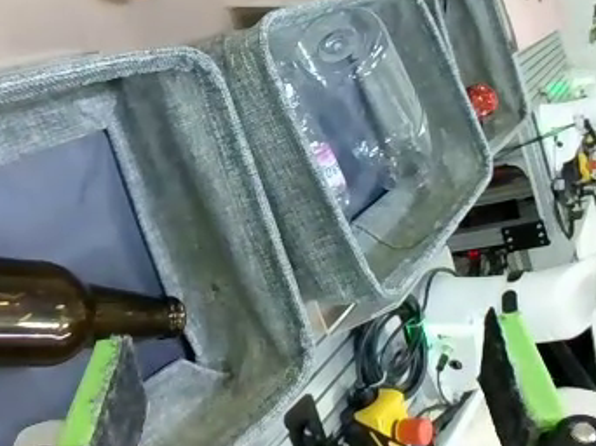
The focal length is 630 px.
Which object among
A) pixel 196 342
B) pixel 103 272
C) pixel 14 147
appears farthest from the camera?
pixel 196 342

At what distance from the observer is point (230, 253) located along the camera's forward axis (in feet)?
1.32

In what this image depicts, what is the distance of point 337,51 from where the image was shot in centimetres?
61.0

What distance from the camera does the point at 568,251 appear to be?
192.0 cm

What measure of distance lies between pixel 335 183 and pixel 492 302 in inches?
20.51

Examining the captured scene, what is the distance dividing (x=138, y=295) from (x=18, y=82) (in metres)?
0.15

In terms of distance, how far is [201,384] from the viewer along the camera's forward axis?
415mm

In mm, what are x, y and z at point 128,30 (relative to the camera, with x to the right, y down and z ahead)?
(-119, -133, 416)

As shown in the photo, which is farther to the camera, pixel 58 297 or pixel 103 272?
pixel 103 272

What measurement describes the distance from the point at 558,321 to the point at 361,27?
0.53 m

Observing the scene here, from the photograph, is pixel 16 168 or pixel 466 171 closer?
pixel 16 168

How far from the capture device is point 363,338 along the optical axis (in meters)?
0.84

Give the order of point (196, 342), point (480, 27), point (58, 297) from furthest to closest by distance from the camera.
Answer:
point (480, 27), point (196, 342), point (58, 297)

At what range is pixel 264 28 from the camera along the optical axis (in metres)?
0.40

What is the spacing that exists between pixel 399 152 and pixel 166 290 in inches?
13.15

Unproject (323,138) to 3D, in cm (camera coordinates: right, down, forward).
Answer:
(2.3, -7.8, 57.8)

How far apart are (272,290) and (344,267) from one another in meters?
0.06

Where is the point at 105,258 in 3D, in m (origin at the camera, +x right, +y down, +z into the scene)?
(-0.119, 0.023, 0.379)

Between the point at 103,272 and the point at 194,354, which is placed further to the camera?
the point at 194,354

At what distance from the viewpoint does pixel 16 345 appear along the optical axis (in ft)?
0.93

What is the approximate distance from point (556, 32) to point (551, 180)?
859mm

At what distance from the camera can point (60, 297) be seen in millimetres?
304

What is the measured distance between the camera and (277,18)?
1.366 feet
